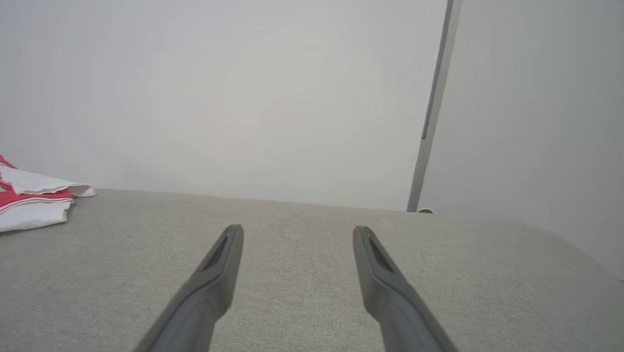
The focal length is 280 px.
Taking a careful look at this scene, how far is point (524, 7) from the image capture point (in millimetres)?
598

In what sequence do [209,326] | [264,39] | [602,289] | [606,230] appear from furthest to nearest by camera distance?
[606,230]
[264,39]
[602,289]
[209,326]

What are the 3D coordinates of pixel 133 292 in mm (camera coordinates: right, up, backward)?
(-188, -122, -270)

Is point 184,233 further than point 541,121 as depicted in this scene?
No

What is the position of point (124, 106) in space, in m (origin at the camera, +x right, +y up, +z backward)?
(-0.491, 0.184, -0.722)

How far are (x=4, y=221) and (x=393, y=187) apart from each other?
0.736 metres

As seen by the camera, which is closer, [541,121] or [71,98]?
[541,121]

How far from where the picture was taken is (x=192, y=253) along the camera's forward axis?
1.094ft

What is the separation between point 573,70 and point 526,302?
0.587 meters

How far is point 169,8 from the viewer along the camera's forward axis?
2.076ft

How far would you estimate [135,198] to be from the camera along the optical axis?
499mm

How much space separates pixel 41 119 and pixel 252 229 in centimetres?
83.2

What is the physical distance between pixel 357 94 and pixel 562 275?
0.476 meters

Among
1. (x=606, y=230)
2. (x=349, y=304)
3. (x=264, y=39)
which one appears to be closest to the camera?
(x=349, y=304)

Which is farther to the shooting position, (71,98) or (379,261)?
(71,98)

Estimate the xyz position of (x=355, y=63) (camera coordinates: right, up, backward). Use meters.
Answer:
(0.092, 0.236, -0.624)

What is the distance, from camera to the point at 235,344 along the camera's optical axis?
223 millimetres

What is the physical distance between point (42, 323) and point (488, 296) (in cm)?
45.2

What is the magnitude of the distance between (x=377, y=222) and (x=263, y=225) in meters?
0.177

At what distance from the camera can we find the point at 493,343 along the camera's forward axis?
0.780ft

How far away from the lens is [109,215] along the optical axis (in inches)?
16.70

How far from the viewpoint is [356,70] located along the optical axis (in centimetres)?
62.7

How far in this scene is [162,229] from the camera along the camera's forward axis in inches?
15.15
